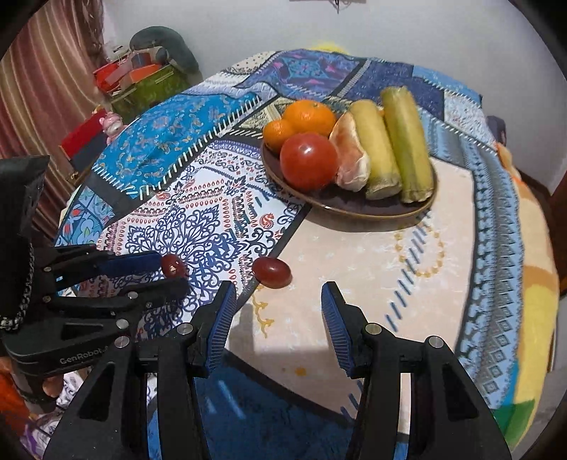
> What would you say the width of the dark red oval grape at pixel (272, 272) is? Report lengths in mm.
28 millimeters
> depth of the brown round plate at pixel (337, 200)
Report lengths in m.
0.18 meters
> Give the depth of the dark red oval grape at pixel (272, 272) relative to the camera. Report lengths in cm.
15 centimeters
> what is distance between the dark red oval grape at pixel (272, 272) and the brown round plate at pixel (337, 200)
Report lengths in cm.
8 centimeters
